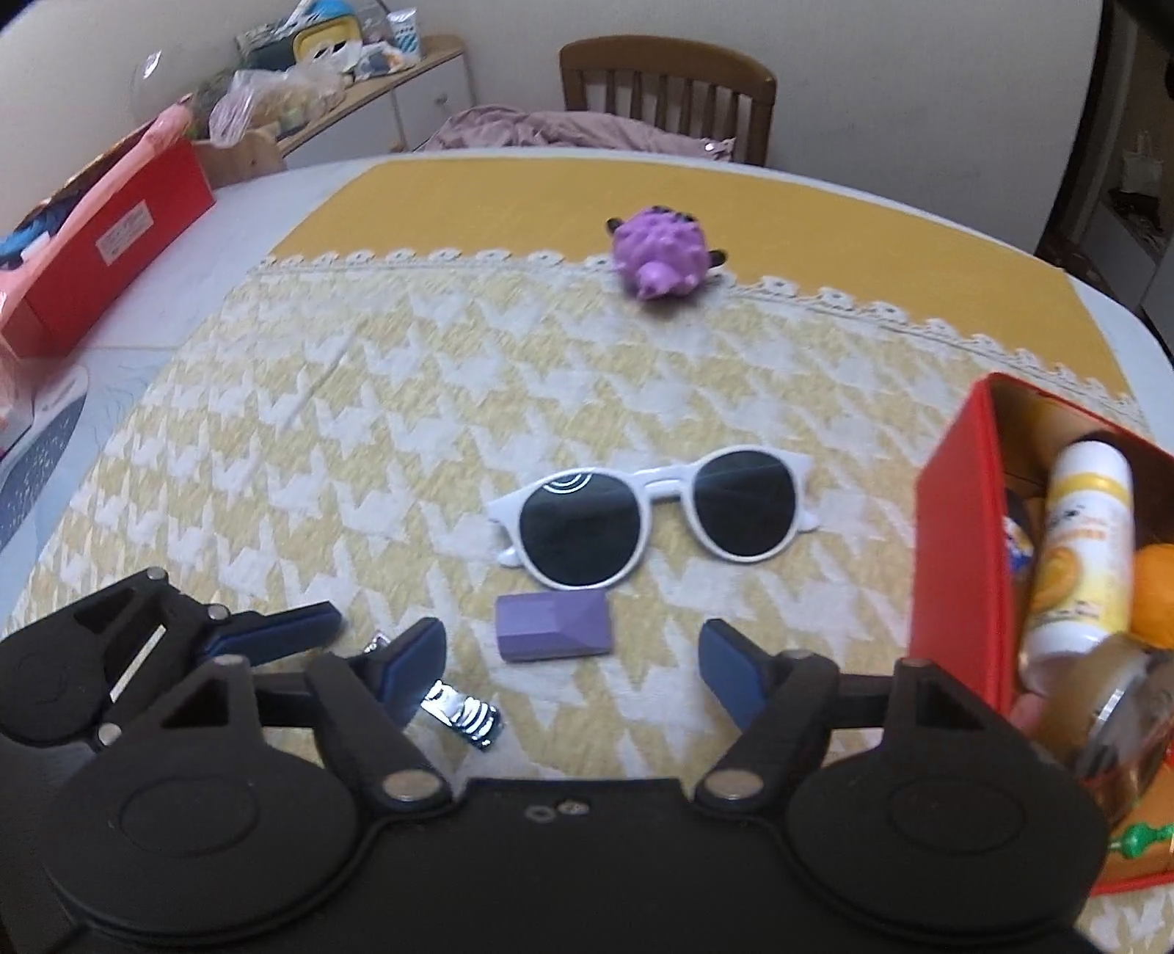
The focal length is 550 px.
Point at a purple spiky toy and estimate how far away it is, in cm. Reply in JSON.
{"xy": [662, 256], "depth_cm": 25.2}
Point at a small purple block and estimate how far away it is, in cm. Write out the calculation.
Pixel: (556, 624)
Opposite edges: (496, 630), (610, 619)
Size in the image = sqrt((610 - 496)^2 + (630 - 619)^2) = 115 px
Real size: about 3.8 cm
Distance = focal length * real size / size in the image = 550 * 3.8 / 115 = 18.2 cm
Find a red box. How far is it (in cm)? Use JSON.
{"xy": [1009, 432], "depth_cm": 17.7}
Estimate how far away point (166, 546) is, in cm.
22.0
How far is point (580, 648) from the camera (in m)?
0.17
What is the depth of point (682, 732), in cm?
16.5
